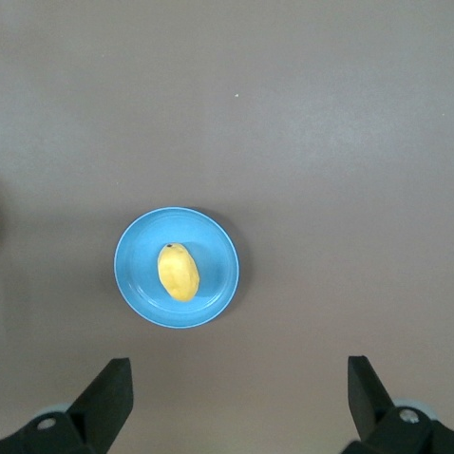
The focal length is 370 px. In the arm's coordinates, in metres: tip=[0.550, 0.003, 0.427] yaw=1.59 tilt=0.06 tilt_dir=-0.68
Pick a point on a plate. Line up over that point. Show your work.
Plate: pixel (165, 225)
Where the gripper would land: (265, 224)
Offset right in the image ≈ -0.156 m
Offset up in the image ≈ 0.000 m
Image right, in the arm's axes = (cos(yaw), sin(yaw)) = (cos(1.59), sin(1.59)) = (-0.019, 1.000)
Image up, in the arm's axes = (-sin(yaw), cos(yaw)) = (-1.000, -0.019)
Move = offset right × image right + offset up × image up = -0.156 × (-0.019, 1.000) + 0.000 × (-1.000, -0.019) = (0.003, -0.156) m
Goal = tip + move = (0.550, 0.003) + (0.003, -0.156) = (0.553, -0.153) m
Distance to move = √(0.003² + (-0.156)²) = 0.156 m
Lined up already (within 0.02 m)? 0.156 ≥ 0.02, so no
